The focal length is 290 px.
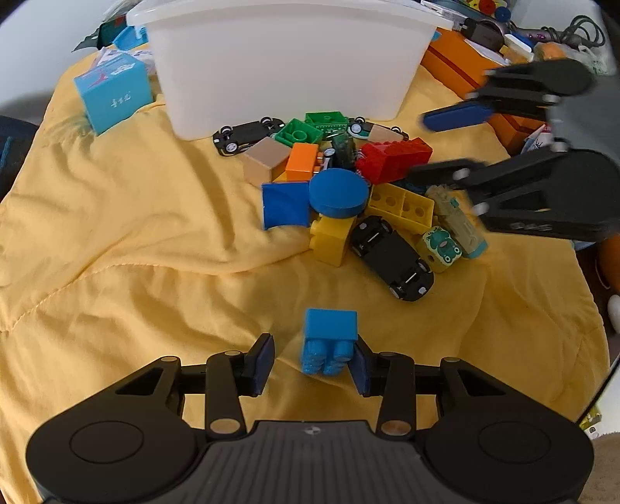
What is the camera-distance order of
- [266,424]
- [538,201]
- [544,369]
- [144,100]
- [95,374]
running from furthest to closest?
[144,100], [544,369], [95,374], [538,201], [266,424]

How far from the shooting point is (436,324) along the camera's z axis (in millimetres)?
179

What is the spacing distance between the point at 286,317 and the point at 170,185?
0.456ft

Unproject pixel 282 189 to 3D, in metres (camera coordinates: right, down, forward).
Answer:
(-0.017, -0.056, 0.182)

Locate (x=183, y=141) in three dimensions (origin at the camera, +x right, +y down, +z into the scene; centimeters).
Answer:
(-11.3, -12.1, 22.3)

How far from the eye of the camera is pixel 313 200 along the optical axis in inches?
6.70

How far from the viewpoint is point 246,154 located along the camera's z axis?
7.68 inches

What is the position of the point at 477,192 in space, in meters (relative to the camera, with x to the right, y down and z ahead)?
(0.091, -0.045, 0.133)

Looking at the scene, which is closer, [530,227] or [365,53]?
[530,227]

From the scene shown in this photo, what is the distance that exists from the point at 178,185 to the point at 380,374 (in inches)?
7.62

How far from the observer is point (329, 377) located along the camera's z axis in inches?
6.14

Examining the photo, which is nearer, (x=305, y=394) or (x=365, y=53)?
(x=305, y=394)

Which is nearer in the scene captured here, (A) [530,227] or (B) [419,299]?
(A) [530,227]

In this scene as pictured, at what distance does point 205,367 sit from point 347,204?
120 mm

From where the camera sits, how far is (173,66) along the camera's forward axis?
0.156m

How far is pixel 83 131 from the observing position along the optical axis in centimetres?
22.2

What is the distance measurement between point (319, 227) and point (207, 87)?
152 millimetres

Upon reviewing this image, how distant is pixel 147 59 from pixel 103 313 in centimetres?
30.2

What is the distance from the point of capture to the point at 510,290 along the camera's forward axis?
19.5 centimetres

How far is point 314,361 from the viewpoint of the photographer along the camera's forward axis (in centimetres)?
13.2

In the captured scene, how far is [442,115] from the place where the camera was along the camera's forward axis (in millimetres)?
163

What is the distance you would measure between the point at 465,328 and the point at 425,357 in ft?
0.129

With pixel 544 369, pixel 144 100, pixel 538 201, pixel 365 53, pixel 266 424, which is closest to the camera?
pixel 266 424
